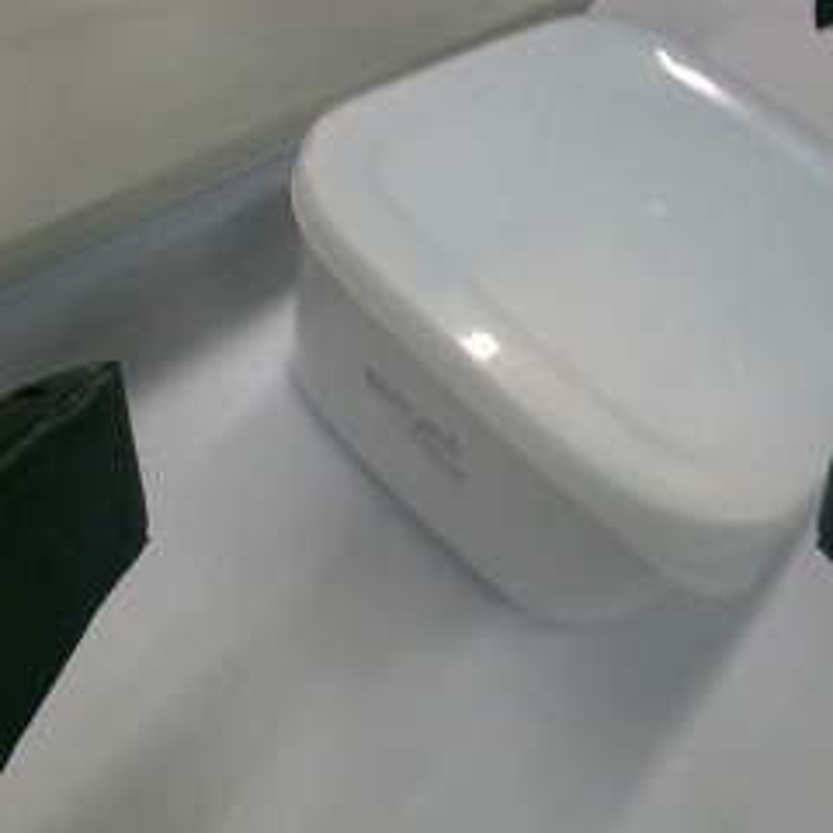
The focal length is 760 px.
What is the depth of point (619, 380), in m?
0.133
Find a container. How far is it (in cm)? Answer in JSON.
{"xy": [598, 327], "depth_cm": 13.9}
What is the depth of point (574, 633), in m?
0.170
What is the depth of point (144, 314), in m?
0.190
